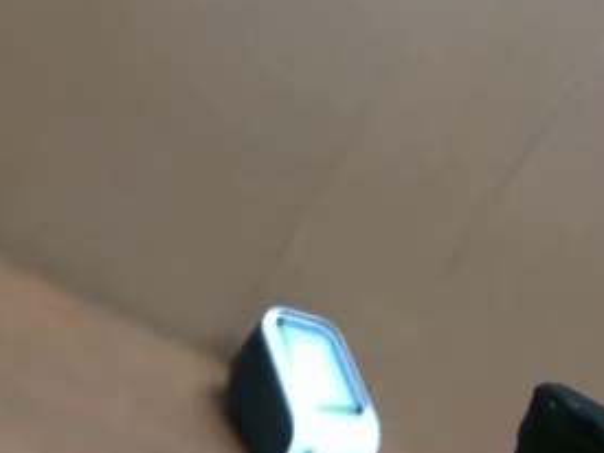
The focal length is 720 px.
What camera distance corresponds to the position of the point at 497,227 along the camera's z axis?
692mm

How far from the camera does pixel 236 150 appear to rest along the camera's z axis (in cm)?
62.6

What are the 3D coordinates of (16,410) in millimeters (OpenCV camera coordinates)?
(-185, 120, 450)

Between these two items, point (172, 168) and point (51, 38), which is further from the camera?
point (172, 168)

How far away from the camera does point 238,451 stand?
1.858ft

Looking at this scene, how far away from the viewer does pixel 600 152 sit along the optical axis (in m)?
0.68

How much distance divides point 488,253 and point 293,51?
262 millimetres

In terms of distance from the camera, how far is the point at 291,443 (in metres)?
0.53

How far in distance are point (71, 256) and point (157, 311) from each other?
0.314 feet

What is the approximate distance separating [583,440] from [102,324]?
22.39 inches

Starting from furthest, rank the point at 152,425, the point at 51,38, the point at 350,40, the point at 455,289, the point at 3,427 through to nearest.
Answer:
the point at 455,289
the point at 350,40
the point at 51,38
the point at 152,425
the point at 3,427

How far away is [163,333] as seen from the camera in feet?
2.20

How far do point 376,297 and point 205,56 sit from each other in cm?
27.6

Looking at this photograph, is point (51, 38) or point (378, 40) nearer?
point (51, 38)

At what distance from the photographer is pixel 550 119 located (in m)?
0.66

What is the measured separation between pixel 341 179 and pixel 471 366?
0.23 metres

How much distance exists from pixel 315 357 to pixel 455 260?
0.18m

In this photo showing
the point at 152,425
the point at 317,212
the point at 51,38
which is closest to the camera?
the point at 152,425

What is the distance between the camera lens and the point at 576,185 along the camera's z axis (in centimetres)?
69.0

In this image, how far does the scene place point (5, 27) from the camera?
0.56 meters

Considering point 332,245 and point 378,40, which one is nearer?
point 378,40

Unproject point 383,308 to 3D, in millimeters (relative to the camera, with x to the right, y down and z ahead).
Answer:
(72, 75, 701)

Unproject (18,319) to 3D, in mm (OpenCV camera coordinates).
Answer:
(-224, 75, 545)
